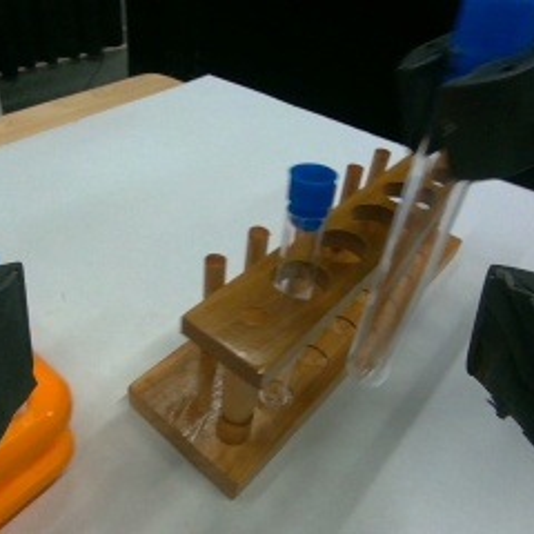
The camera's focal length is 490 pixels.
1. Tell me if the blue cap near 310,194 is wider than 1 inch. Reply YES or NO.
NO
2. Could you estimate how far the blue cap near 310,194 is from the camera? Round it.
6 inches
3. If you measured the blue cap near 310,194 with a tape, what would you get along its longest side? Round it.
1 inch
